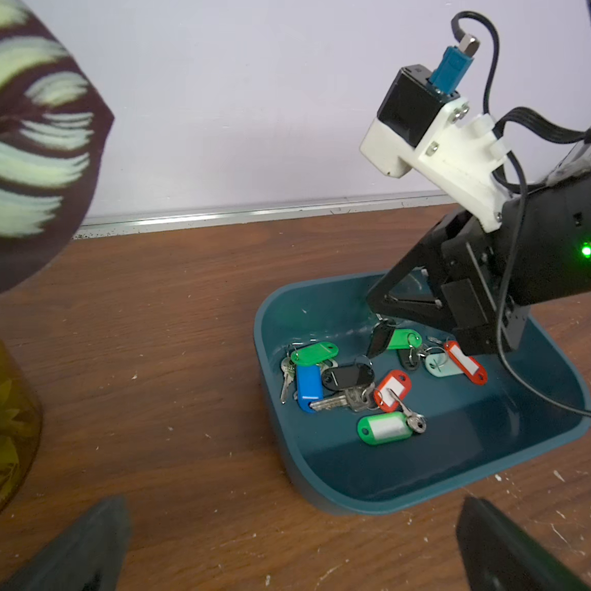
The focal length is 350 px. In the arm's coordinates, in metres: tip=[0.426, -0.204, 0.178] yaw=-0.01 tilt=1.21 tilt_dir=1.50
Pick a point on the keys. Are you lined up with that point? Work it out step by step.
Keys: pixel (346, 396)
Spot straight below the gripper: (243, 580)
Offset right in the picture ≈ 0.078 m
Offset up in the picture ≈ 0.121 m
Picture right, in the arm's axes = (cos(yaw), sin(yaw)) = (cos(-0.01), sin(-0.01)) = (1.000, -0.010)
Picture up, in the arm's axes = (-sin(yaw), cos(yaw)) = (0.010, 1.000)
Move = offset right × picture right + offset up × picture up = 0.078 × (1.000, -0.010) + 0.121 × (0.010, 1.000) = (0.079, 0.120) m
Goal = tip + move = (0.426, -0.204) + (0.079, 0.120) = (0.505, -0.084) m
Length of the move = √(0.079² + 0.120²) = 0.144 m
Lined up (within 0.02 m)? 0.144 ≥ 0.02, so no
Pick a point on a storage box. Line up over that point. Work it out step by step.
Storage box: pixel (440, 484)
Spot straight below the gripper: (243, 580)
Offset right in the picture ≈ 0.109 m
Offset up in the picture ≈ 0.039 m
Picture right, in the arm's axes = (cos(yaw), sin(yaw)) = (cos(-0.01), sin(-0.01)) = (1.000, -0.010)
Picture up, in the arm's axes = (-sin(yaw), cos(yaw)) = (0.010, 1.000)
Move = offset right × picture right + offset up × picture up = 0.109 × (1.000, -0.010) + 0.039 × (0.010, 1.000) = (0.109, 0.038) m
Goal = tip + move = (0.426, -0.204) + (0.109, 0.038) = (0.535, -0.166) m
Length of the move = √(0.109² + 0.038²) = 0.115 m
Lined up before the move (within 0.02 m)? 0.115 ≥ 0.02, so no
